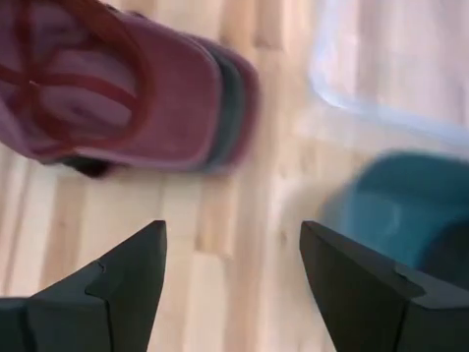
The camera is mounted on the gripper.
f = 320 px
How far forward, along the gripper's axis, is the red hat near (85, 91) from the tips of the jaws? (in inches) 10.2 in more.
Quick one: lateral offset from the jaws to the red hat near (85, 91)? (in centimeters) About 14.0 cm to the left, I think.
